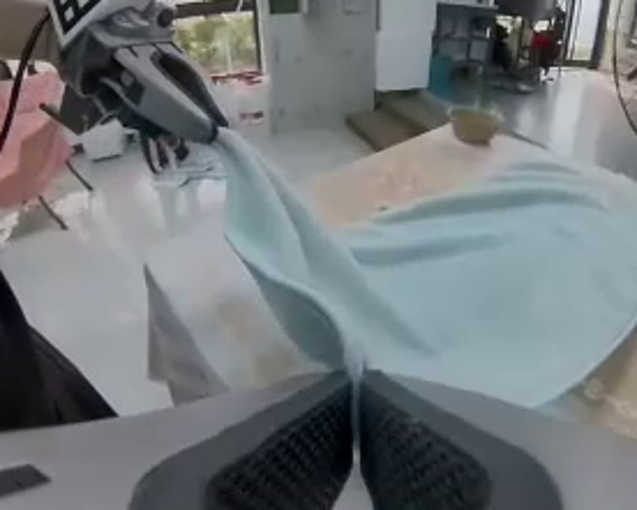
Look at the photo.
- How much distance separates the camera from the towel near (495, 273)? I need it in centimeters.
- approx. 34.3 centimeters
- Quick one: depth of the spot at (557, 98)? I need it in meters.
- approx. 2.705 meters
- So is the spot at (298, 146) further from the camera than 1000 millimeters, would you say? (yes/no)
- yes
